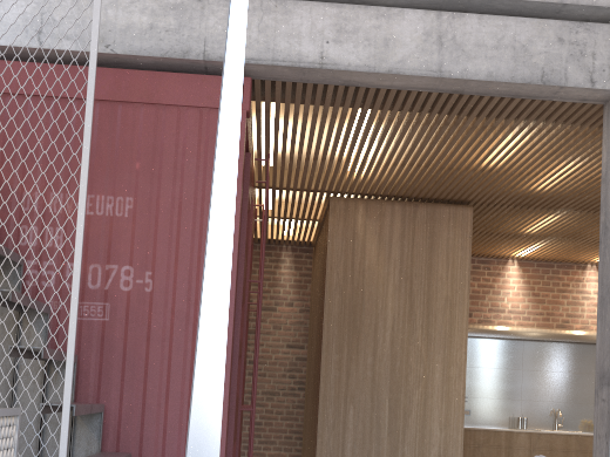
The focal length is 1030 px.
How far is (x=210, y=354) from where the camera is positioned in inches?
103

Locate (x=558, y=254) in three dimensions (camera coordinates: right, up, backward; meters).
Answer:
(3.47, -0.36, -13.96)

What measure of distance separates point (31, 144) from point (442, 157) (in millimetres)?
3666

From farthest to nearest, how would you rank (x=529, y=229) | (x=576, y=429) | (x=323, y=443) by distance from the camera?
(x=576, y=429)
(x=529, y=229)
(x=323, y=443)

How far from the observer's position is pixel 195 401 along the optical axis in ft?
8.49

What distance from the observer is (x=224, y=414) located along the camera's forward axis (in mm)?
6440

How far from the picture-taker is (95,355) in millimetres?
6498

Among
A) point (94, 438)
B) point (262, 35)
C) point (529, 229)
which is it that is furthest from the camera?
point (529, 229)

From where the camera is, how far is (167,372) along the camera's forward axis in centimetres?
650

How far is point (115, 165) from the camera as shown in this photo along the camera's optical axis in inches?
264

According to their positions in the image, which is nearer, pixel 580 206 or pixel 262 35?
pixel 262 35

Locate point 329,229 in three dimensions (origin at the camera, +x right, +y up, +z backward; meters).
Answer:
(0.25, -0.01, -10.51)

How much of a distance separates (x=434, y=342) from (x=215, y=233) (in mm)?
7945

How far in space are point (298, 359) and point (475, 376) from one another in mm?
2455

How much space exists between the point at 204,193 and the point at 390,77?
4.70 feet

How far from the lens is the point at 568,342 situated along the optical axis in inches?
551

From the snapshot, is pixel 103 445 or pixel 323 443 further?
pixel 323 443

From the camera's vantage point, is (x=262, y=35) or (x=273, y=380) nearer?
(x=262, y=35)

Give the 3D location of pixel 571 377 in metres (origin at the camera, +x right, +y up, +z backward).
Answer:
(3.66, -2.05, -13.92)

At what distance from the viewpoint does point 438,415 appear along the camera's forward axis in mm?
10249

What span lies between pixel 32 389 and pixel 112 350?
1.76ft

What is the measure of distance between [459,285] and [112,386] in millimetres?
4909

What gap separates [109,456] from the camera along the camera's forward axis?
586 cm
